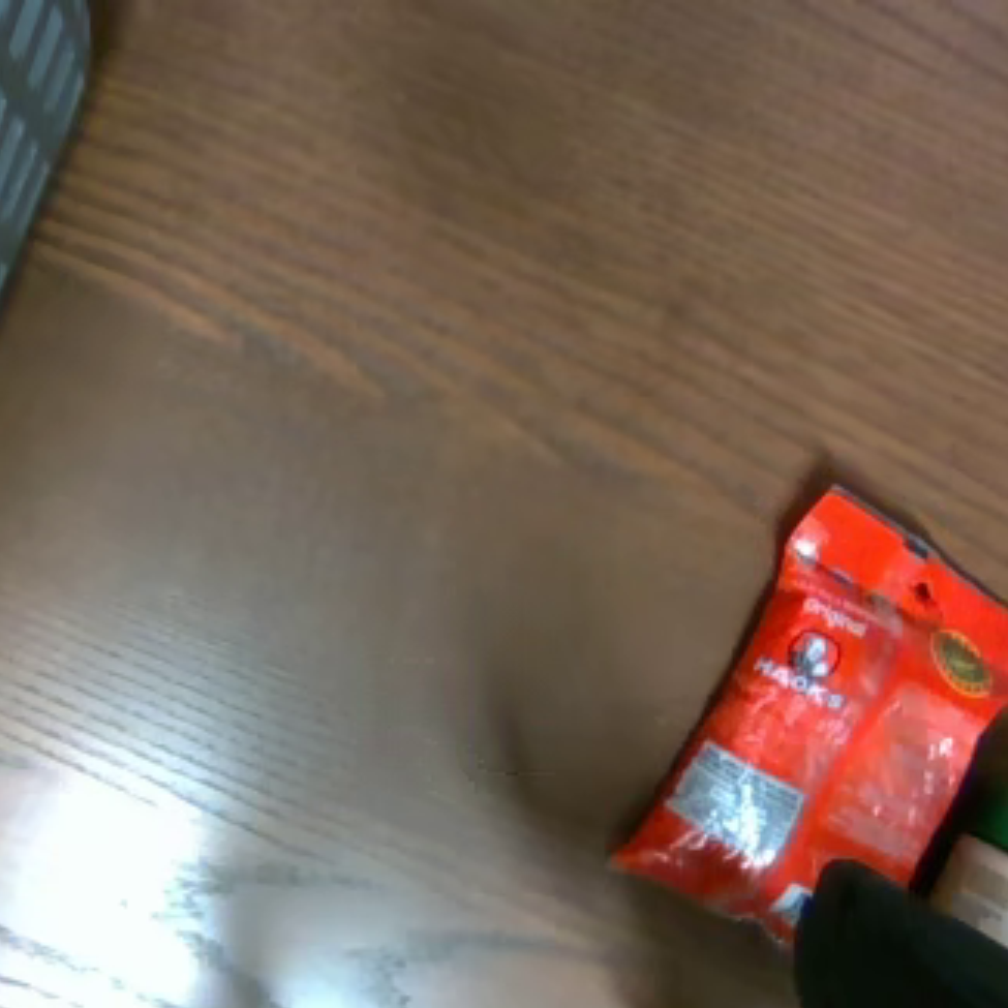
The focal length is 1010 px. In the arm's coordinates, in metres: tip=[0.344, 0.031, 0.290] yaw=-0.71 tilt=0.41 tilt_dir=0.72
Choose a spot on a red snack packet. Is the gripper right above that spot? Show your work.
Red snack packet: pixel (891, 655)
Spot straight below the gripper: (313, 606)
Error right in the image ~ 0.214 m
Error up in the image ~ -0.015 m
Image right, in the arm's axes = (cos(yaw), sin(yaw)) = (cos(-0.71), sin(-0.71)) = (0.758, -0.652)
Image up, in the arm's axes = (-sin(yaw), cos(yaw)) = (0.652, 0.758)
Move = error right * image right + error up * image up = 0.214 * (0.758, -0.652) + (-0.015) * (0.652, 0.758) = (0.152, -0.151) m
New position = tip + move = (0.344, 0.031) + (0.152, -0.151) = (0.496, -0.120) m
Length of the move = sqrt(0.152**2 + (-0.151)**2) = 0.214 m
Lined up (within 0.02 m)? 0.214 >= 0.02, so no
